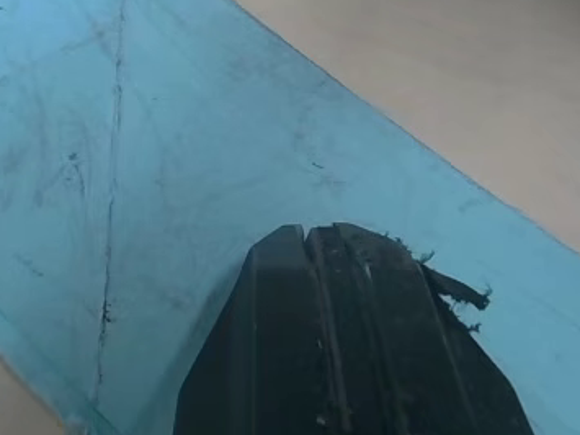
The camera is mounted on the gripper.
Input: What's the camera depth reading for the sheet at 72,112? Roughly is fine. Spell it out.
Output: four inches
